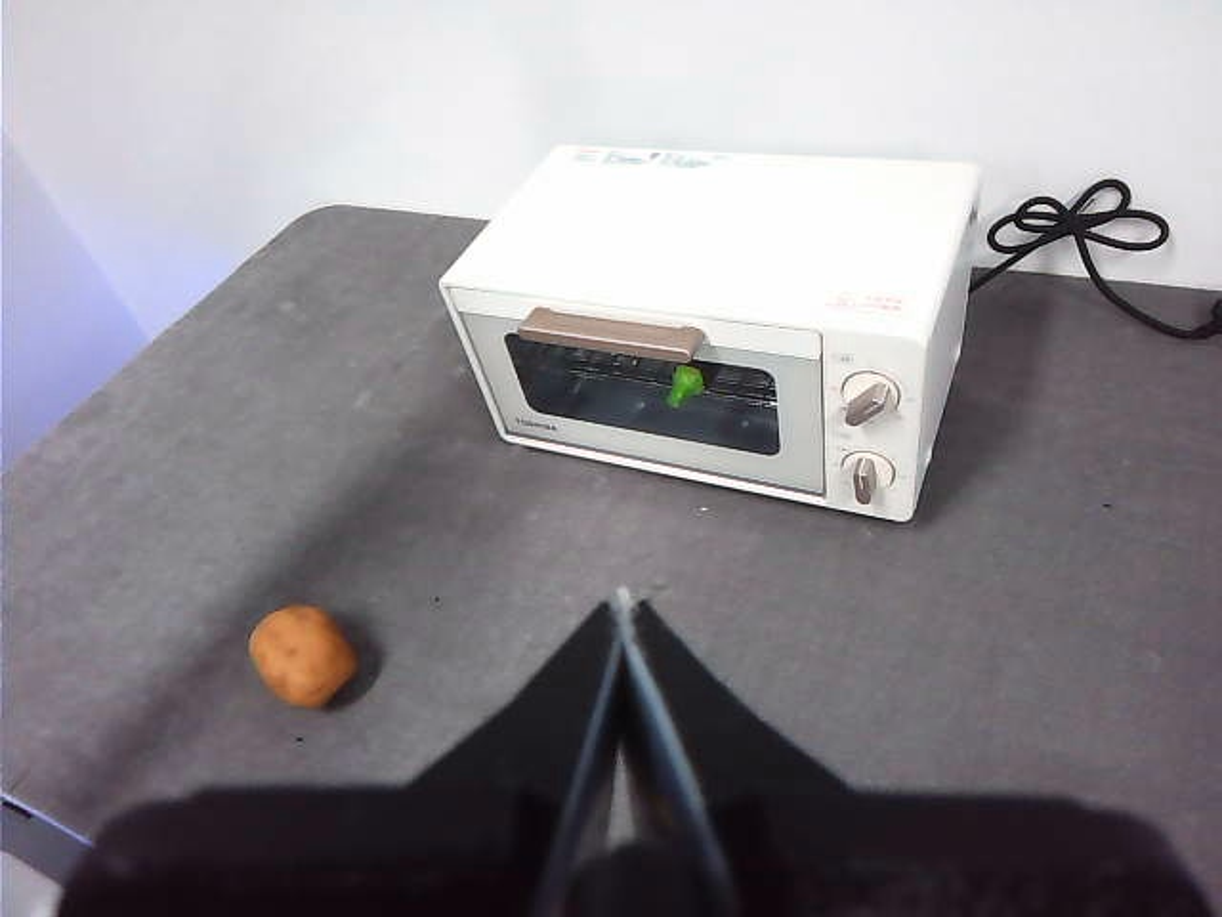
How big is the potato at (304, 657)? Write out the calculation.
Actual size ≈ 8.0 cm
Endpoints: (264, 617), (337, 690)
Apparent size = √((337 - 264)² + (690 - 617)²) = 103 px
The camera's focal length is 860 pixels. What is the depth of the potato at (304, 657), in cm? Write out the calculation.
Depth = focal length · actual size / apparent size = 860 · 8.0 / 103 = 66.8 cm
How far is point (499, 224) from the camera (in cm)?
69.6
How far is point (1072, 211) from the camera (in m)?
0.79
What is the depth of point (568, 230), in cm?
67.5
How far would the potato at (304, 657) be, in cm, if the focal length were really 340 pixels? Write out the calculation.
Depth = focal length · actual size / apparent size = 340 · 8.0 / 103 = 26.4 cm
